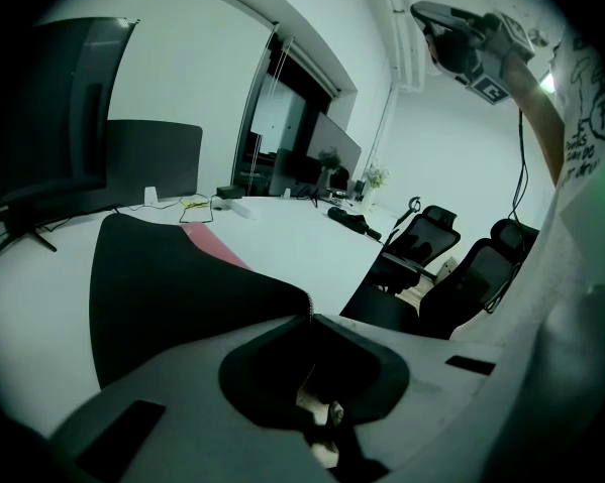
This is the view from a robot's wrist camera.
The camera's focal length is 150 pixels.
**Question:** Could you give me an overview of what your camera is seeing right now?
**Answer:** I see an office-like room with a long white desk that has dark monitors, some cables and a large black sheet with a pinkish-red section on it. Black office chairs stand on the right side of the desk, and a dark window is set in the pale wall behind it. At the upper right, an arm reaches in beside a device with a black-and-white marker on it.

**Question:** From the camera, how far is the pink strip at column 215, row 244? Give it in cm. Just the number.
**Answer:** 31

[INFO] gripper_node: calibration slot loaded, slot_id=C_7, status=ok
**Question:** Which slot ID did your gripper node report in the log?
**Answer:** The log reports slot ID C_7.

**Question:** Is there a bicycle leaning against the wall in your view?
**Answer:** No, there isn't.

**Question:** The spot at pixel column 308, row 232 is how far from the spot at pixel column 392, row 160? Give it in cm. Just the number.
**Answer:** 258

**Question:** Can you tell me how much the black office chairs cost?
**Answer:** I can't tell what the chairs cost from a photo.

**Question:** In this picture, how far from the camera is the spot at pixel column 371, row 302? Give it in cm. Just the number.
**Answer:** 74

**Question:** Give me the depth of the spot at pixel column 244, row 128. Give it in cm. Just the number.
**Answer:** 71

